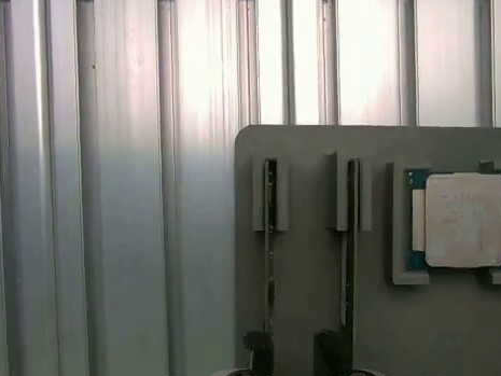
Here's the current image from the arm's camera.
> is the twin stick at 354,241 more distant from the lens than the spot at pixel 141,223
Nope
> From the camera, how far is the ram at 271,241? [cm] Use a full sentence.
The ram at 271,241 lies at roughly 19.0 cm from the camera.
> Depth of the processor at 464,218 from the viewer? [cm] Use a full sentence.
The z-distance from the camera to the processor at 464,218 is 18.7 cm.
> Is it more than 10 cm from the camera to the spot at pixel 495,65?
Yep
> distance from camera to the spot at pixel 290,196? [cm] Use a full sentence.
Along the camera's viewing axis, the spot at pixel 290,196 is 20.3 cm out.
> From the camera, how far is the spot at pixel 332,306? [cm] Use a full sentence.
The camera's distance to the spot at pixel 332,306 comes out to 20.0 cm.
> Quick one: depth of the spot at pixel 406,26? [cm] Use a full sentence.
The range from the camera to the spot at pixel 406,26 is 21.4 cm.
